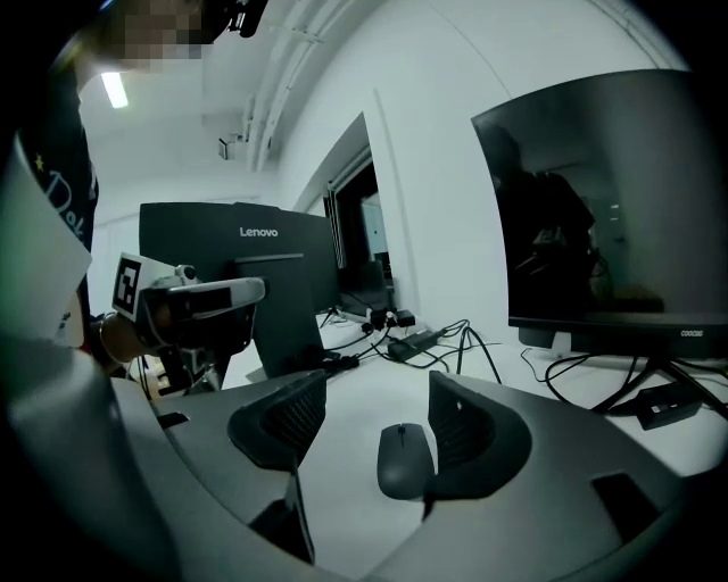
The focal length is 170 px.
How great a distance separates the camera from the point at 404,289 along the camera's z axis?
0.67 meters

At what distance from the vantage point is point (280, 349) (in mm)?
347

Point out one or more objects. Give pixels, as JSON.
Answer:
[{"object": "mouse", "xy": [405, 459]}]

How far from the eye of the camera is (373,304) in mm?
703

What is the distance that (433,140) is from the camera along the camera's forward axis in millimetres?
446

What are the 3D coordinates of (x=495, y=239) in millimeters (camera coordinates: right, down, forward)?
(335, -136, 394)

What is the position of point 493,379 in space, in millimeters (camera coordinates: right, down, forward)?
(221, 162, 251)

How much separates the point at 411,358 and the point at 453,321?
23.8 cm

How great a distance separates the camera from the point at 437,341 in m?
0.43

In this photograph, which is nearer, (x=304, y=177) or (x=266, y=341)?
(x=266, y=341)

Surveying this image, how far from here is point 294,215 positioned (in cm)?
45.9

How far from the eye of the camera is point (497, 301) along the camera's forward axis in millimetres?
417

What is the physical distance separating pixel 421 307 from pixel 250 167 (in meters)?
3.04

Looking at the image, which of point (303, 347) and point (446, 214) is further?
point (446, 214)

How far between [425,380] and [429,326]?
33.8cm

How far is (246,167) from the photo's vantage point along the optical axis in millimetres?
1957

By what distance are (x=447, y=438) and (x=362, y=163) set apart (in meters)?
1.31

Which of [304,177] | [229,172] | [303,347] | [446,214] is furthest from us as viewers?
[229,172]
